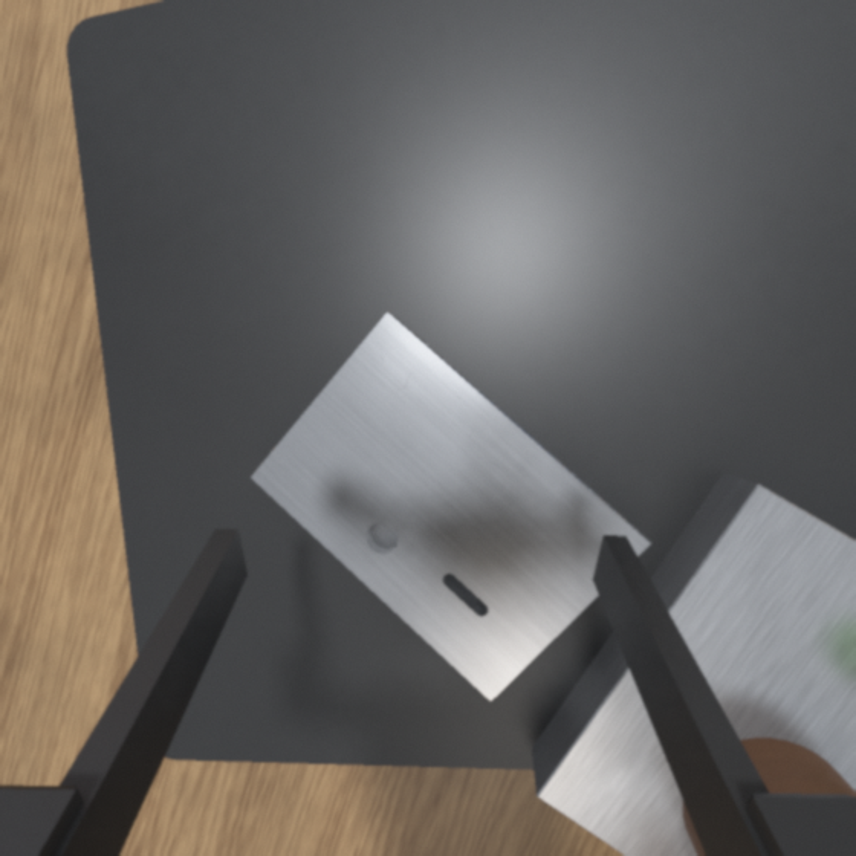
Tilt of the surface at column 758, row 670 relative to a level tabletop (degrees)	0
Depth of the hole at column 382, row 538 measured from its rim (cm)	0.6
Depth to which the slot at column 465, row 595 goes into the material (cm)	0.8
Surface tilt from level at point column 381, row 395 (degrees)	0
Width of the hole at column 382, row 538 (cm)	1.2
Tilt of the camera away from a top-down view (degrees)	9
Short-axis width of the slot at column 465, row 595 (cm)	0.5
